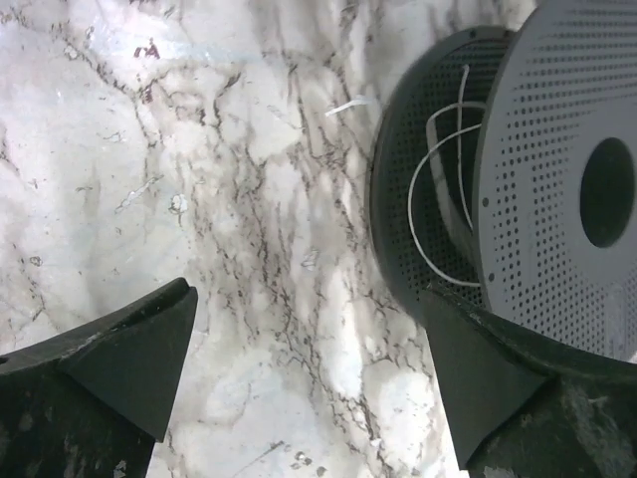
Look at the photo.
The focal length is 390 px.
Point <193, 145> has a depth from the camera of 16.8 cm.
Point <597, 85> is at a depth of 17.7 cm.
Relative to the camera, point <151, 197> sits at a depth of 16.3 cm.
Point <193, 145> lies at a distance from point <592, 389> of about 15.9 cm.
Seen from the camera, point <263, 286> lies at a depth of 18.9 cm.
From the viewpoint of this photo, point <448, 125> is 22.0 cm away.
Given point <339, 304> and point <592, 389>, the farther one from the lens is point <339, 304>.
